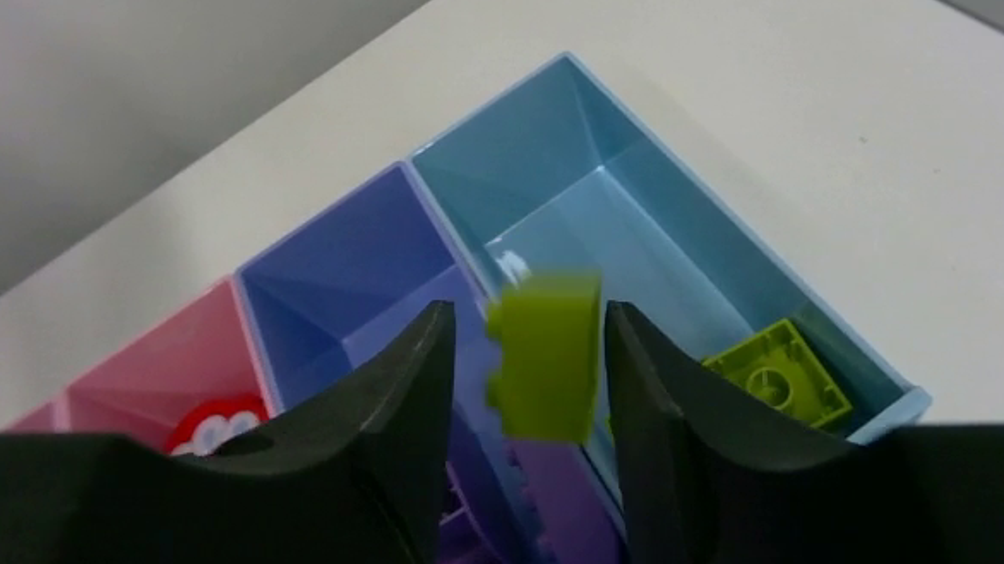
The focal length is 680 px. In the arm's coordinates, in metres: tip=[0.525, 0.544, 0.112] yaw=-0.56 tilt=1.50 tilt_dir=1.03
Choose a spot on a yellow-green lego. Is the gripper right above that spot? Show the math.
Yellow-green lego: at (547, 321)
Going straight down, the gripper lands at: (529, 320)
Gap right in the image ≈ 0.006 m
Gap up in the image ≈ -0.004 m
Image right, in the arm's axes = (cos(yaw), sin(yaw)) = (cos(-0.56), sin(-0.56)) = (0.847, -0.531)
Image up, in the arm's axes = (-sin(yaw), cos(yaw)) = (0.531, 0.847)
Move = gap right · image right + gap up · image up = 0.006 · (0.847, -0.531) + (-0.004) · (0.531, 0.847) = (0.003, -0.007) m
New position = tip + move = (0.525, 0.544) + (0.003, -0.007) = (0.528, 0.537) m
Distance to move = √(0.003² + (-0.007)²) = 0.008 m
Lined up (within 0.02 m)? 0.008 < 0.02, so yes
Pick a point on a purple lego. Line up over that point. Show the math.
Purple lego: at (581, 539)
Going straight down, the gripper lands at: (529, 320)
Gap right in the image ≈ -0.008 m, after correcting for the viewing angle (in raw pixels, the point is right of the landing spot)
Gap up in the image ≈ -0.029 m
Image right, in the arm's axes = (cos(yaw), sin(yaw)) = (cos(-0.56), sin(-0.56)) = (0.847, -0.531)
Image up, in the arm's axes = (-sin(yaw), cos(yaw)) = (0.531, 0.847)
Move = gap right · image right + gap up · image up = -0.008 · (0.847, -0.531) + (-0.029) · (0.531, 0.847) = (-0.022, -0.020) m
New position = tip + move = (0.525, 0.544) + (-0.022, -0.020) = (0.503, 0.524) m
Distance to move = √((-0.022)² + (-0.020)²) = 0.030 m
Lined up before moving (within 0.02 m)? 0.030 ≥ 0.02, so no
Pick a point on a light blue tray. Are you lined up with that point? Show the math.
Light blue tray: at (550, 180)
Going straight down, the gripper lands at: (529, 320)
Gap right in the image ≈ -0.017 m, after correcting for the viewing angle (in raw pixels, the point is right of the landing spot)
Gap up in the image ≈ 0.118 m
Image right, in the arm's axes = (cos(yaw), sin(yaw)) = (cos(-0.56), sin(-0.56)) = (0.847, -0.531)
Image up, in the arm's axes = (-sin(yaw), cos(yaw)) = (0.531, 0.847)
Move = gap right · image right + gap up · image up = -0.017 · (0.847, -0.531) + 0.118 · (0.531, 0.847) = (0.048, 0.109) m
New position = tip + move = (0.525, 0.544) + (0.048, 0.109) = (0.573, 0.653) m
Distance to move = √(0.048² + 0.109²) = 0.119 m
Lined up (within 0.02 m)? 0.119 ≥ 0.02, so no
